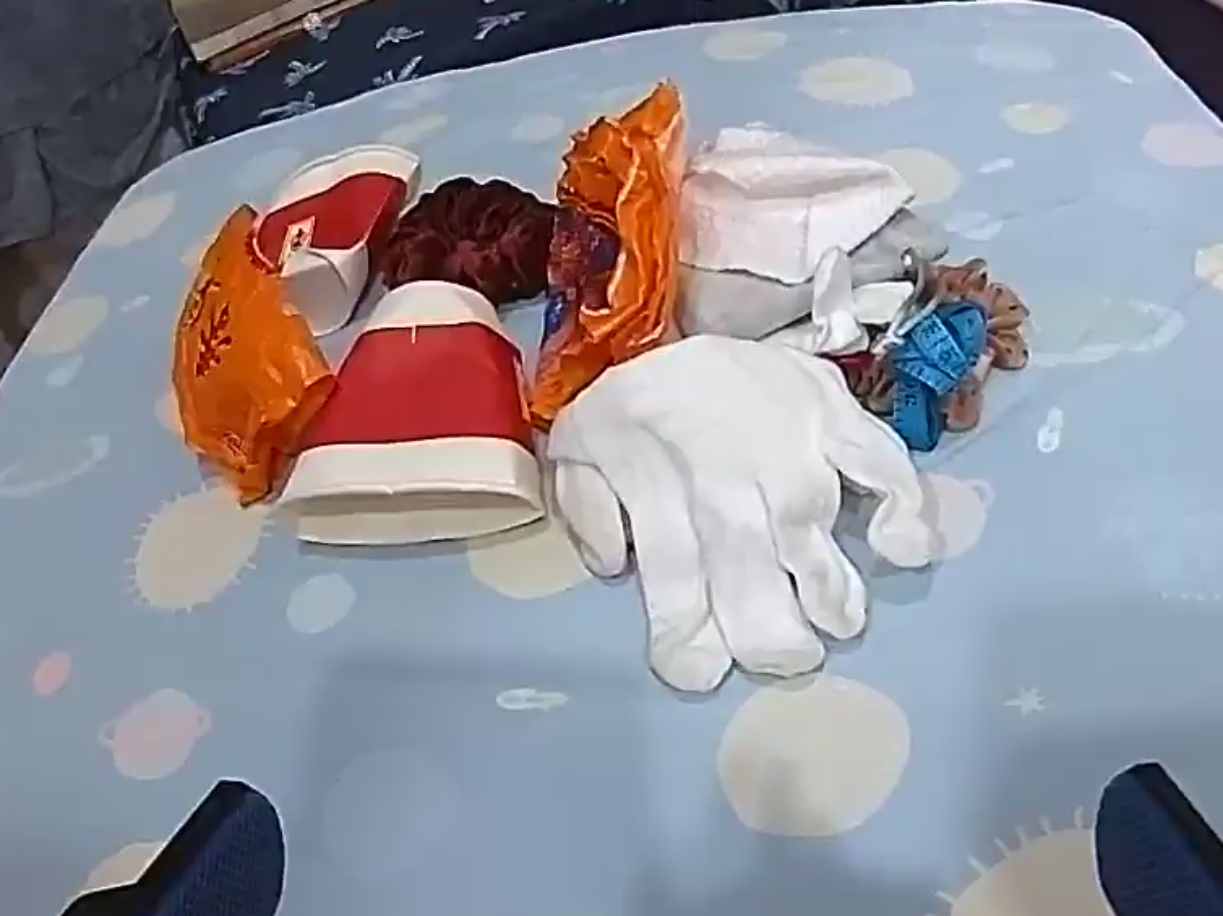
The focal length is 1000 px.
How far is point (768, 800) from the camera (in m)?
0.250
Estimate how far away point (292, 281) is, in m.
0.401
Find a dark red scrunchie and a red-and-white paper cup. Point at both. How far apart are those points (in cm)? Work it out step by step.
Dark red scrunchie: pixel (484, 235), depth ≈ 41.8 cm
Red-and-white paper cup: pixel (420, 448), depth ≈ 31.5 cm
Difference across the image ≈ 9.7 cm
Depth difference = 41.8 - 31.5 = 10.3 cm
Straight-line distance = √(difference across the image² + depth difference²) = √(9.7² + 10.3²) = 14.1 cm
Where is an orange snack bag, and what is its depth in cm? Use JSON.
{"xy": [250, 375], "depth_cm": 32.6}
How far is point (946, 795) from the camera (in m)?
0.242
